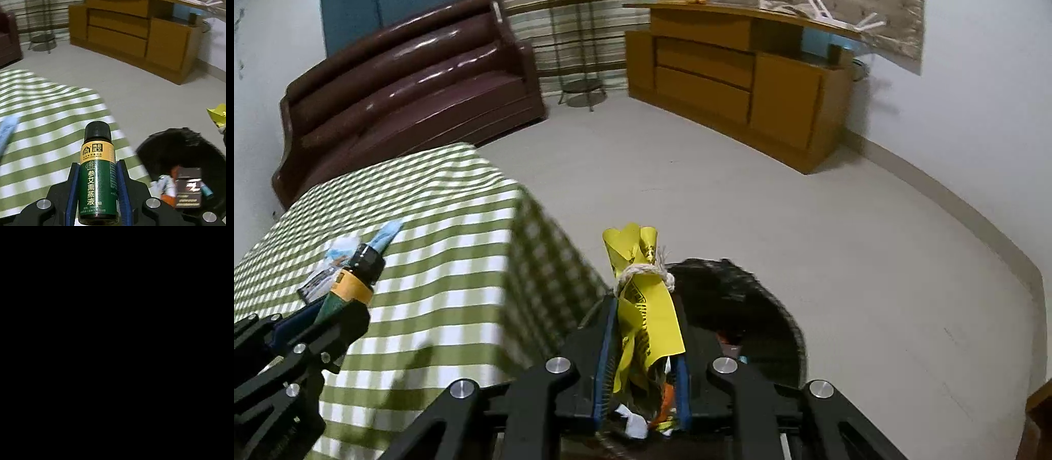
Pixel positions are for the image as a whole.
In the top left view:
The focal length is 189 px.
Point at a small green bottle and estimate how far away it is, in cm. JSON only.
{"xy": [97, 176], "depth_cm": 10.2}
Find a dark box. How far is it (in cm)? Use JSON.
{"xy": [188, 187], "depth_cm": 32.2}
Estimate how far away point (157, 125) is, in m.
1.07
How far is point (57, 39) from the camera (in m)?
2.08
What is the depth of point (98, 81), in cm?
141.7
